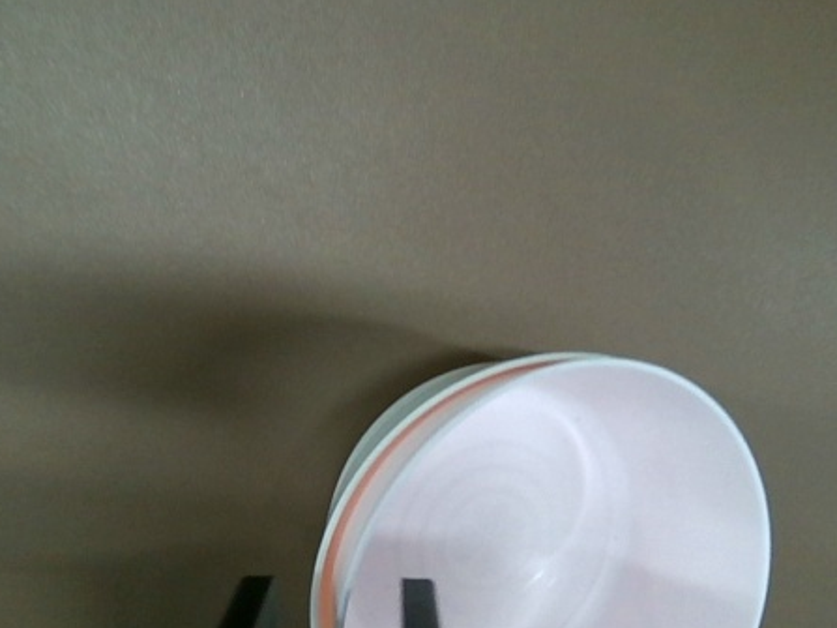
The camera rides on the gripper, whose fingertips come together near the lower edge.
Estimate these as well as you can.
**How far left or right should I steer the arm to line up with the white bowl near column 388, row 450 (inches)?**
Right by 0.5 inches

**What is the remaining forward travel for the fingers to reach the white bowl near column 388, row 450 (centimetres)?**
2.0 centimetres

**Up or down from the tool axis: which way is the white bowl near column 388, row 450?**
Up

